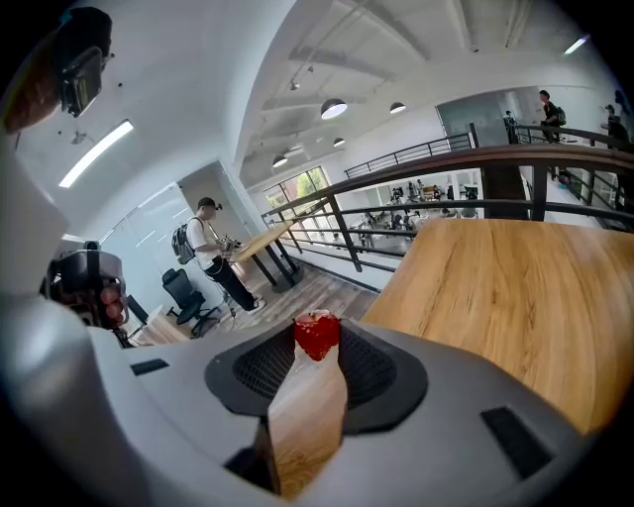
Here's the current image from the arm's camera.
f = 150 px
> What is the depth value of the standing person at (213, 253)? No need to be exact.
132 centimetres
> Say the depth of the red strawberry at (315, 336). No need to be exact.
10 centimetres
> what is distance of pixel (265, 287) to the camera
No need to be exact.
210 centimetres
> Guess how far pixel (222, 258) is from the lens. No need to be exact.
139 centimetres
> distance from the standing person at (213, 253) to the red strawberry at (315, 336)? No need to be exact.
162 centimetres
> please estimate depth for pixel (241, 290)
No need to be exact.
158 centimetres
